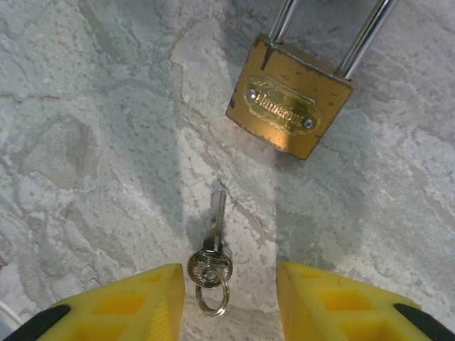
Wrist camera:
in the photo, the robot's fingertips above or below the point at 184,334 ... above
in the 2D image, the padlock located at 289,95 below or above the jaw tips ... above
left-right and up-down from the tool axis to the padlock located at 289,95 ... right 16 mm, up 58 mm
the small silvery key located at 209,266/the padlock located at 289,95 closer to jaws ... the small silvery key
